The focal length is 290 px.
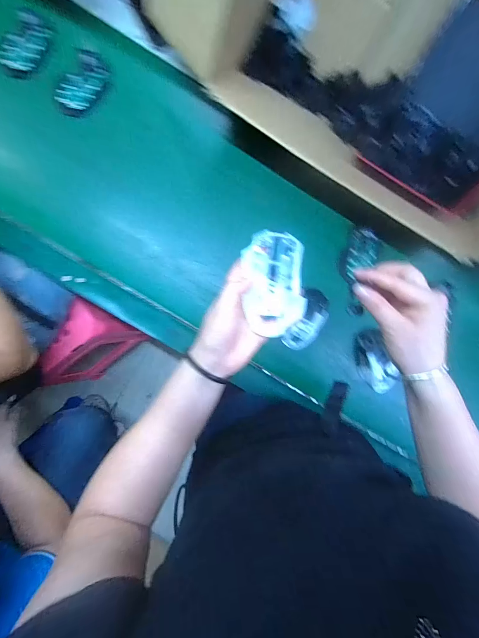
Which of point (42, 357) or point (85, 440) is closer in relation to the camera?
point (85, 440)

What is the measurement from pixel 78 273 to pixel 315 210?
460 mm

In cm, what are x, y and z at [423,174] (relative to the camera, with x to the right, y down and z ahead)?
(30.4, -23.9, 47.2)

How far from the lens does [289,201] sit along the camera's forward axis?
0.555 m

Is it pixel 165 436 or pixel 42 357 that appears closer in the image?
pixel 165 436

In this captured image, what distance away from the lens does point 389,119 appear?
425mm

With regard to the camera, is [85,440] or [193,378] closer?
[193,378]

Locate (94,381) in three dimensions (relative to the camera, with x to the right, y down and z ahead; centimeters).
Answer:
(-63.2, 27.1, 124.4)

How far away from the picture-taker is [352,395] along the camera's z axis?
1.829 ft

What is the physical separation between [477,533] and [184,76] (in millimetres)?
742

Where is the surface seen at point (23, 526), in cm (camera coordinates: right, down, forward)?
(-45.5, 43.9, 60.1)

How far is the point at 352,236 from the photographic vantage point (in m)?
0.546

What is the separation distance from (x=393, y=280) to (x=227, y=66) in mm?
470

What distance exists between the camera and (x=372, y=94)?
49.2 centimetres

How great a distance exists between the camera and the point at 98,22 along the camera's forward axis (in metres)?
0.505

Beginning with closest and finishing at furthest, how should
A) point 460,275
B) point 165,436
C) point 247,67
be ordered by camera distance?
point 165,436, point 247,67, point 460,275

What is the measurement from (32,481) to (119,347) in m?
0.559

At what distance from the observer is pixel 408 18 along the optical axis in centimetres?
43.3

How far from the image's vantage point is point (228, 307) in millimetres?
295

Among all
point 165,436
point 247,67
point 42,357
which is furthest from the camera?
point 42,357

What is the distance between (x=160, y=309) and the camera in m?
0.532

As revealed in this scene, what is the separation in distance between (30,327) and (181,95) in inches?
23.48

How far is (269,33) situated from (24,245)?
566 mm
